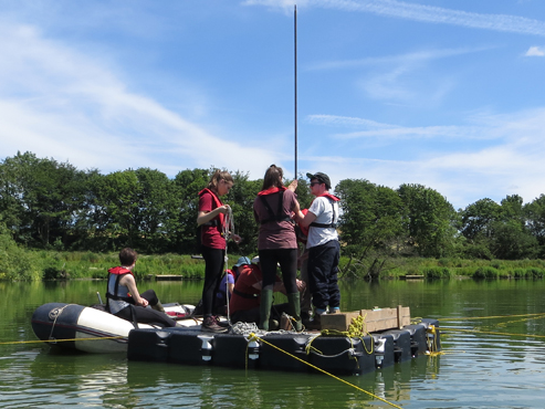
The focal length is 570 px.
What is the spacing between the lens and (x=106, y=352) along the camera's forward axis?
8198 mm

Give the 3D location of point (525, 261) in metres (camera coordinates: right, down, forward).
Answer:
(21.73, 4.89, 49.07)

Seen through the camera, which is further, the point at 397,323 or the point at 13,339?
the point at 13,339

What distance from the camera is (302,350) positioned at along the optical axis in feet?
20.5

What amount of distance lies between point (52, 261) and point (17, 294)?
17.0m

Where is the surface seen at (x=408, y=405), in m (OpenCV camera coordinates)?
(1.19, 1.75, 5.00)

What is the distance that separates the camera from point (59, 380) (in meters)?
6.25

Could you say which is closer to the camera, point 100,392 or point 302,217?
point 100,392

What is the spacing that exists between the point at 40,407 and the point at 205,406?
1439 millimetres

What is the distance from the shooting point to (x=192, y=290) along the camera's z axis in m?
25.2

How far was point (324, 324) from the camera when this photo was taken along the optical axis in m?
6.29

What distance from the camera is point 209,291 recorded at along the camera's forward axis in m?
7.13

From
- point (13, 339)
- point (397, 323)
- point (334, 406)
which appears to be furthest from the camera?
point (13, 339)

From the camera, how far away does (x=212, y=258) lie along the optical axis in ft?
23.0

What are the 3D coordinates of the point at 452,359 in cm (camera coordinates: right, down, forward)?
(235, 202, 745)

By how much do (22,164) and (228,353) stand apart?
242 ft

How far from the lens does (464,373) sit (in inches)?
255

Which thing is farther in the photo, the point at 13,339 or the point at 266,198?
the point at 13,339

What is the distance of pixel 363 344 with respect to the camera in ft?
20.0

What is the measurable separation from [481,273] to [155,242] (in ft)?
129

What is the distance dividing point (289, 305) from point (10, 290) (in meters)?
22.2

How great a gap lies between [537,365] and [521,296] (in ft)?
49.2

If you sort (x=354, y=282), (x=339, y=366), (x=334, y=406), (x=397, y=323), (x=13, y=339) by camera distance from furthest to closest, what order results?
(x=354, y=282), (x=13, y=339), (x=397, y=323), (x=339, y=366), (x=334, y=406)
